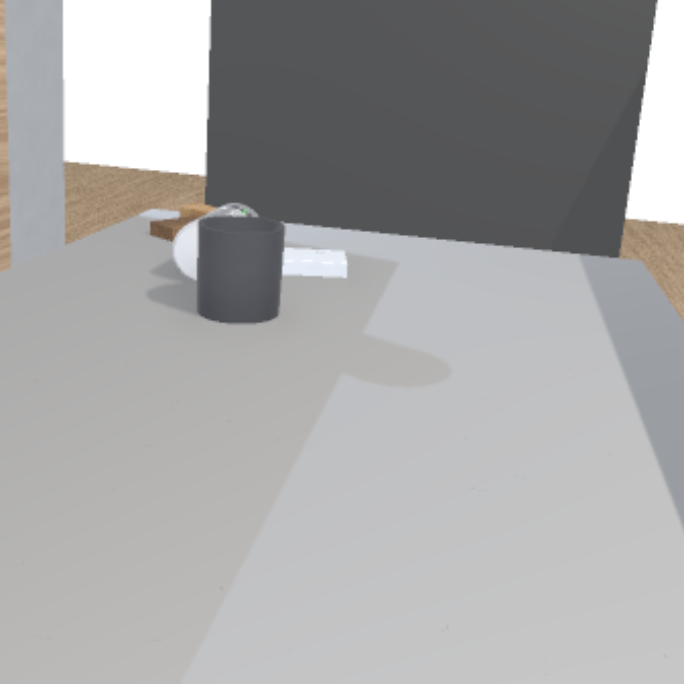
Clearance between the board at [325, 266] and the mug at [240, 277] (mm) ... 93
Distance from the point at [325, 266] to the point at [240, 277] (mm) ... 203
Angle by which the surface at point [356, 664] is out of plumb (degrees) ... 90
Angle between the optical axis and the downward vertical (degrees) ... 71
